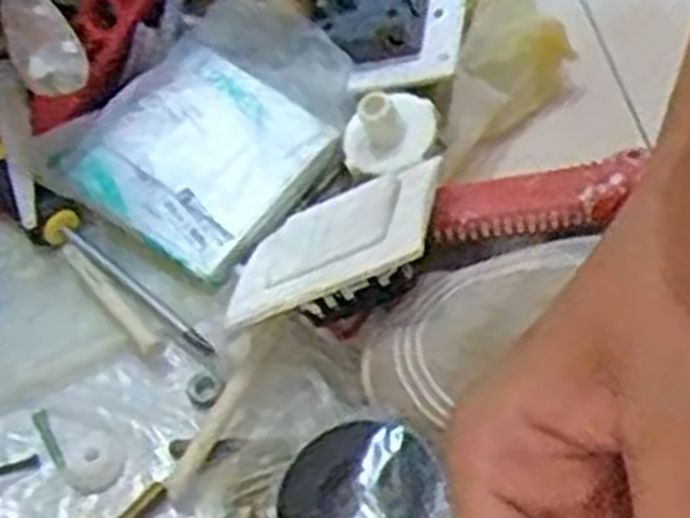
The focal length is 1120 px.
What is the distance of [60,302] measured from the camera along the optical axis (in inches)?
19.34

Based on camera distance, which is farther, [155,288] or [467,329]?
[155,288]

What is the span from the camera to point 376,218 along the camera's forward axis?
437 millimetres

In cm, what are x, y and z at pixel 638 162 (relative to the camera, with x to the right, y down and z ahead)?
(12.5, -4.1, 47.0)

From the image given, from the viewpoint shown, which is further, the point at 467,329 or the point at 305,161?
the point at 305,161

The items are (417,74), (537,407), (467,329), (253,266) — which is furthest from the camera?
(417,74)

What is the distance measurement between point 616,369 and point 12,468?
11.96 inches

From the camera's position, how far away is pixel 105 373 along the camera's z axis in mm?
470

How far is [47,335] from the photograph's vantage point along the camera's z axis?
48.2 cm

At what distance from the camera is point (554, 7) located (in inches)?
19.77

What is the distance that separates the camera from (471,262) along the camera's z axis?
45.7 cm

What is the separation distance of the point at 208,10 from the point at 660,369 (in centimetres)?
35.1

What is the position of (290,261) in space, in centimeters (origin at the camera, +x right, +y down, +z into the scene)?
(-2.1, 0.1, 44.1)

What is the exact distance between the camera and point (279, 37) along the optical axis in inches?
20.10

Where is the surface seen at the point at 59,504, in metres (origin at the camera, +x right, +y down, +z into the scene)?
(-0.110, 0.094, 0.445)

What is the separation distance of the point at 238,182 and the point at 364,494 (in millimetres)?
162

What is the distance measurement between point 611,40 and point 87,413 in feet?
0.945

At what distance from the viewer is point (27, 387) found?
0.472 m

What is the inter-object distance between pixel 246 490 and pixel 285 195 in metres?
0.129

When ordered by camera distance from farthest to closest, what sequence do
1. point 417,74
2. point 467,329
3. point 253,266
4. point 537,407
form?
point 417,74 → point 253,266 → point 467,329 → point 537,407

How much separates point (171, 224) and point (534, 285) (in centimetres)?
16.2

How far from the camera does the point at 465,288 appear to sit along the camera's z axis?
431 millimetres

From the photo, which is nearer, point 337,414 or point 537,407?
point 537,407
